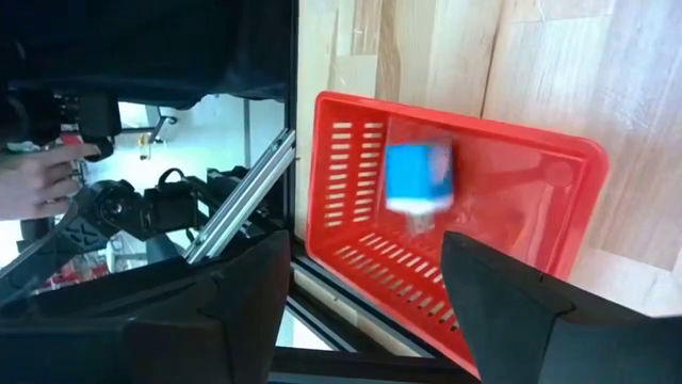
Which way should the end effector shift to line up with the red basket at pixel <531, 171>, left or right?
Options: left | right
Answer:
right
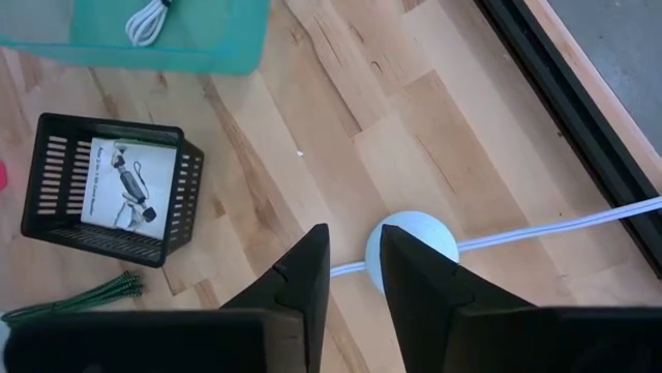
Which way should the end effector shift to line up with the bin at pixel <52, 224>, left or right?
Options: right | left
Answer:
left
